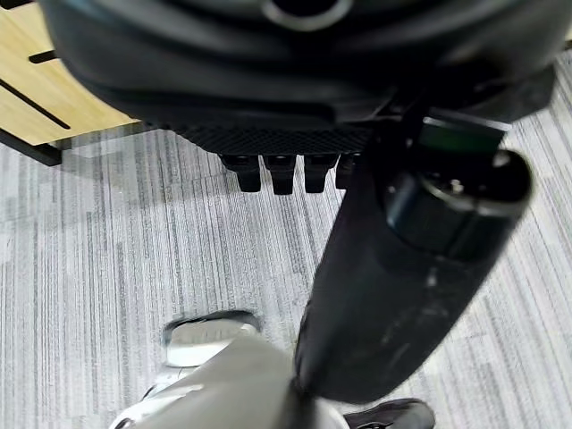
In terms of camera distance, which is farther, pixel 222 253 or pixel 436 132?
pixel 222 253

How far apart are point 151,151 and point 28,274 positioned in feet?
1.376

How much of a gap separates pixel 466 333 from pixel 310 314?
62.7cm

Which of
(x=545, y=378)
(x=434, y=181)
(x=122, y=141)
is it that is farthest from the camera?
(x=122, y=141)

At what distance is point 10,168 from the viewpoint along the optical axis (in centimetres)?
73.0

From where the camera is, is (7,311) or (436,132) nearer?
(436,132)

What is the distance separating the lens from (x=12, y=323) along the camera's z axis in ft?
2.053

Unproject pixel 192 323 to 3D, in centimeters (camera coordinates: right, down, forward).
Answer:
(-23.1, 21.4, 58.6)

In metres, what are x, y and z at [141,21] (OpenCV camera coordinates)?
(-0.023, -0.029, 0.039)

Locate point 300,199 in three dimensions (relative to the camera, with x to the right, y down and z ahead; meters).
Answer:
(0.003, -0.061, 0.649)

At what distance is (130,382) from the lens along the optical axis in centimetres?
57.7

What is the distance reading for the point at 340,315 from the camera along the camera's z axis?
6.1cm

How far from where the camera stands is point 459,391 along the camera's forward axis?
53.3cm

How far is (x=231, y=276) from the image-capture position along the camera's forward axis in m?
0.615

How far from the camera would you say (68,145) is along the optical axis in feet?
2.398

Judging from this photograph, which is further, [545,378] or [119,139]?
[119,139]

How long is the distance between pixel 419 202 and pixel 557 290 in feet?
2.467

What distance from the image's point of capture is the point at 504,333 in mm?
554

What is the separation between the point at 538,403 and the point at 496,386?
83mm

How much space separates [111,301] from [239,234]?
33.0 centimetres

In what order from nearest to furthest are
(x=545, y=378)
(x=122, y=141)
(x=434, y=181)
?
(x=434, y=181), (x=545, y=378), (x=122, y=141)

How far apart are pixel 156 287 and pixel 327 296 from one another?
0.663 meters

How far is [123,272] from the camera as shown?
2.090ft
